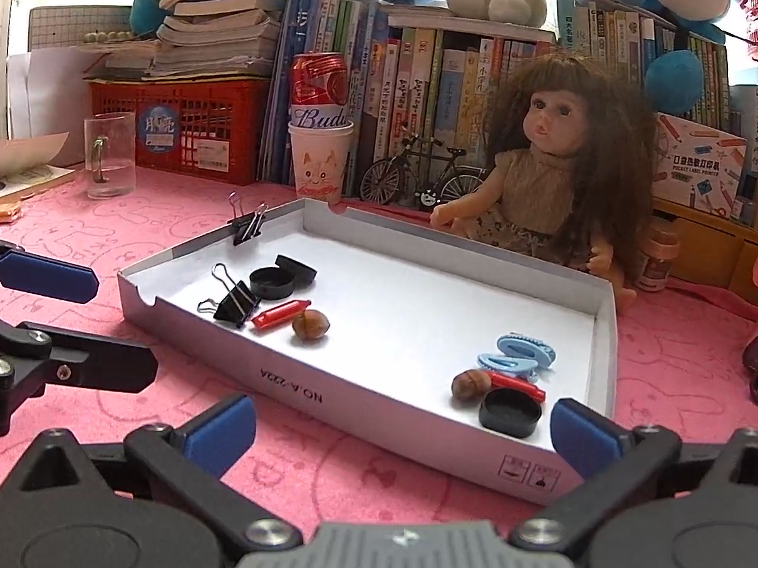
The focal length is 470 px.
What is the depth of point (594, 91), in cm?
37.0
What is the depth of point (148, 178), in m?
0.60
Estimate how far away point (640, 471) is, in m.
0.07
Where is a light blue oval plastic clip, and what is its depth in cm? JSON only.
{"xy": [512, 343], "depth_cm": 30.2}
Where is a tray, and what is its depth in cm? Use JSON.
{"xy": [414, 301], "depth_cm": 36.0}
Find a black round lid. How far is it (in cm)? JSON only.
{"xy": [272, 281], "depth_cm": 34.5}
